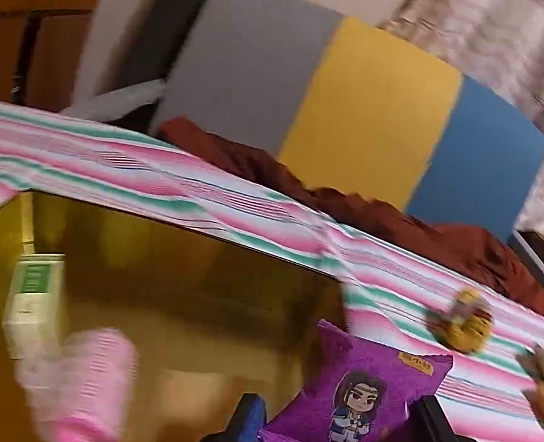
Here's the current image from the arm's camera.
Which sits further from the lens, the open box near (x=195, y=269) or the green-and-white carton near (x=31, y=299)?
The open box, it's more distant.
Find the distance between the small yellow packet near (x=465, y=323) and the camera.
I'd estimate 32.8 cm.
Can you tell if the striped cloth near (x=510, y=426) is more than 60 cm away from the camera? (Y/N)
N.
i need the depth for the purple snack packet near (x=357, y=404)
10.2 cm, roughly.
